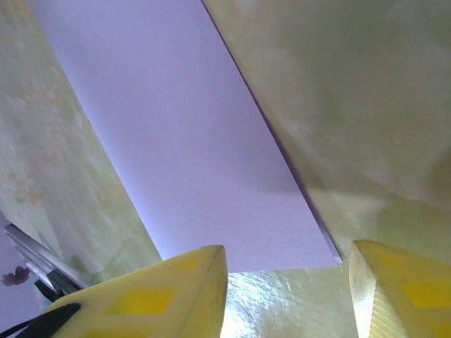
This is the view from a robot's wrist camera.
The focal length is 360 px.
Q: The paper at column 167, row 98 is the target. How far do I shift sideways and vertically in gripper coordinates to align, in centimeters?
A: Left by 4.1 cm, up by 2.5 cm
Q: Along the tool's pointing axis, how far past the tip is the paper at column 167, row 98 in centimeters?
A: 4.8 cm
